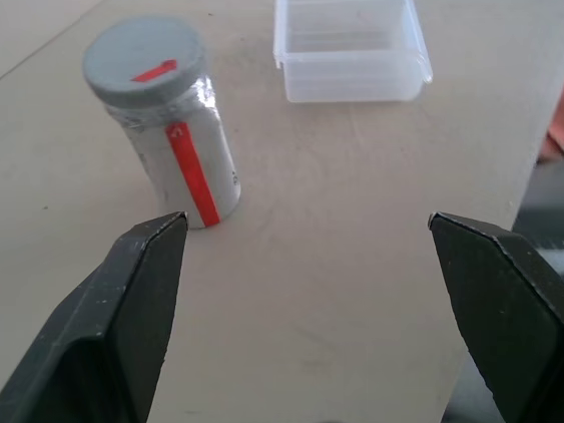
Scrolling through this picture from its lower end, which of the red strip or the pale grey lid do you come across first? the red strip
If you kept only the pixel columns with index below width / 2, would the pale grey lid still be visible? yes
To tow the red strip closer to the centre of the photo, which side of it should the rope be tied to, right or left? right
